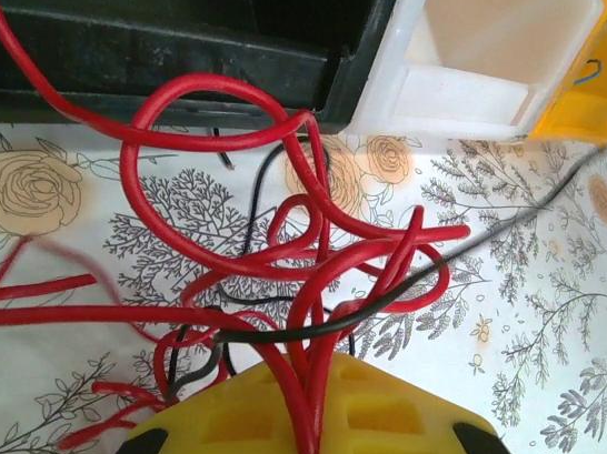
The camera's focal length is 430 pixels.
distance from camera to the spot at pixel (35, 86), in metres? 0.091 metres
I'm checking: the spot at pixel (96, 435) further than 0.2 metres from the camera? no
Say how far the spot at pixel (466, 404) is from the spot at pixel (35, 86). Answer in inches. 7.8 inches
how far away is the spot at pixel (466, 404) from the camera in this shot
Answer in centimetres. 19.3 centimetres
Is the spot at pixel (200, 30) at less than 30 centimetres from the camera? yes
